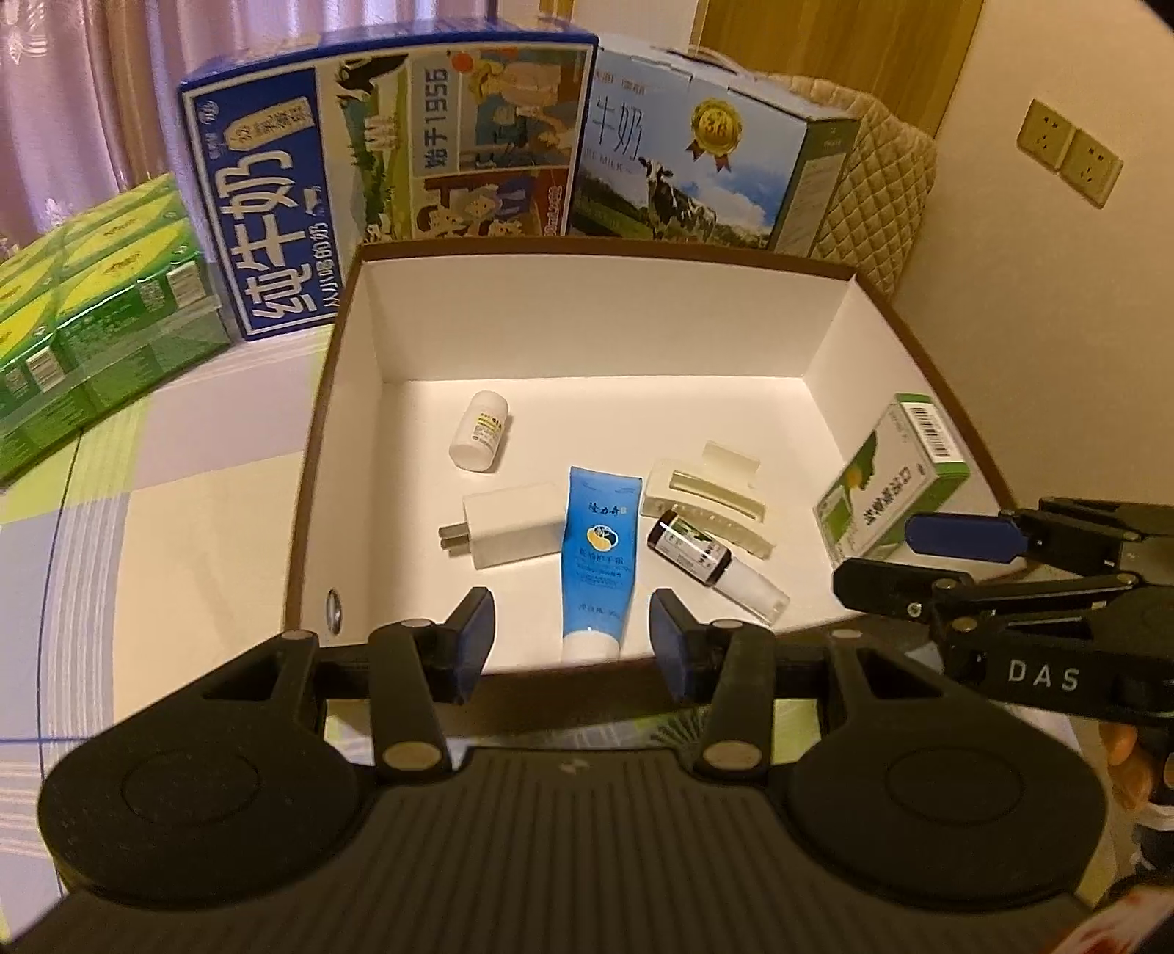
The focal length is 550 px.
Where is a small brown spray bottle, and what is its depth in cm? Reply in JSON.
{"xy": [715, 569], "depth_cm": 29.2}
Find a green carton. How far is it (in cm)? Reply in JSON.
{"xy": [891, 487], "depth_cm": 26.6}
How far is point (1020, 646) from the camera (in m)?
0.095
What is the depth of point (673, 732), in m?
0.252
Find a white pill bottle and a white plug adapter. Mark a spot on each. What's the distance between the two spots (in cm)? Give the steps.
White pill bottle: pixel (481, 438), depth ≈ 32.4 cm
White plug adapter: pixel (509, 535), depth ≈ 27.9 cm
Difference in the image plane ≈ 5.7 cm
Depth difference = 32.4 - 27.9 = 4.5 cm
Distance = sqrt(difference in the image plane^2 + depth difference^2) = sqrt(5.7^2 + 4.5^2) = 7.3 cm
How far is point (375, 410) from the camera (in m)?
0.336
